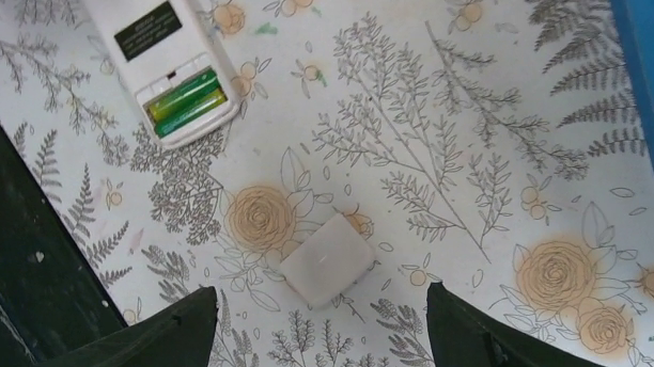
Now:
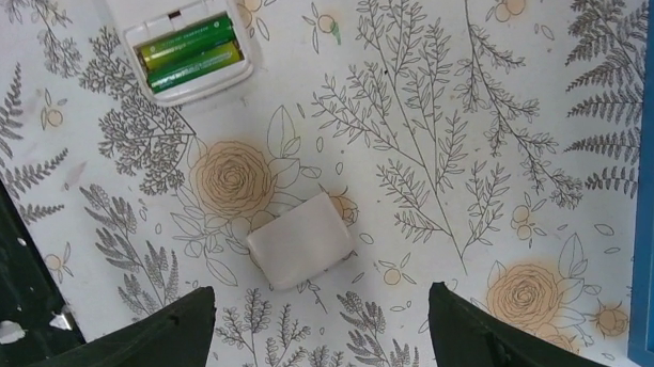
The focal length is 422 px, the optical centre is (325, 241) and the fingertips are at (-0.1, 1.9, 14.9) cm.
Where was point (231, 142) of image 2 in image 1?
[252, 187]
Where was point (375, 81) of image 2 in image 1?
[363, 109]
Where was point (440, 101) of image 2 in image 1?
[425, 111]
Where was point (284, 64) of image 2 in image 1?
[284, 114]
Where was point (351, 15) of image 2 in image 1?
[330, 61]
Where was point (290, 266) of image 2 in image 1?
[321, 284]
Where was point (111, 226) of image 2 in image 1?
[169, 277]
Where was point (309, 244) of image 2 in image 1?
[334, 261]
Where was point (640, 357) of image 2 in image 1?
out of view
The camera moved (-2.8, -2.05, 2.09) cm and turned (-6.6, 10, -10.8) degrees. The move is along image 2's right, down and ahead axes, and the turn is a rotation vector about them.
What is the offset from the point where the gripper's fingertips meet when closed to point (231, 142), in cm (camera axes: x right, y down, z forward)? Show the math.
In image 1: (252, 187)
Lens distortion: small
Corrected for the turn = (252, 187) rotated by (6.6, -10, 10.8) degrees = (188, 112)
Parallax in x = 188 - 231 = -43 px
Pixels from centre = 188 - 325 = -137 px
Depth = (focal length * move right - pixels from centre * move ahead) / parallax = (422 * (-2.8) - (-137) * 2.09) / (-43) = (-1181.6 - (-286.33)) / (-43) = -895.27 / (-43) = 20.8 cm
Right of the camera = (x - centre x) * depth / focal length = (231 - 325) * 20.8 / 422 = -4.6 cm
Down from the camera = (y - centre y) * depth / focal length = (142 - 241) * 20.8 / 422 = -4.9 cm
Offset = (right, down, depth) - fingertips = (-4.6, -4.9, 20.8) - (-0.1, 1.9, 14.9) = (-4.5, -6.8, 5.9) cm
Would closing now pinch that exact spot? no
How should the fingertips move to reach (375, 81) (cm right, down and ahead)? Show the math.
In image 1: (363, 109)
Lens distortion: small
Corrected for the turn = (363, 109) rotated by (6.6, -10, 10.8) degrees = (319, 57)
Parallax in x = 319 - 375 = -56 px
Pixels from centre = 319 - 325 = -6 px
Depth = (focal length * move right - pixels from centre * move ahead) / parallax = (422 * (-2.8) - (-6) * 2.09) / (-56) = (-1181.6 - (-12.54)) / (-56) = -1169.06 / (-56) = 20.9 cm
Right of the camera = (x - centre x) * depth / focal length = (375 - 325) * 20.9 / 422 = 2.5 cm
Down from the camera = (y - centre y) * depth / focal length = (81 - 241) * 20.9 / 422 = -7.9 cm
Offset = (right, down, depth) - fingertips = (2.5, -7.9, 20.9) - (-0.1, 1.9, 14.9) = (2.6, -9.8, 6.0) cm
Would closing now pinch that exact spot? no
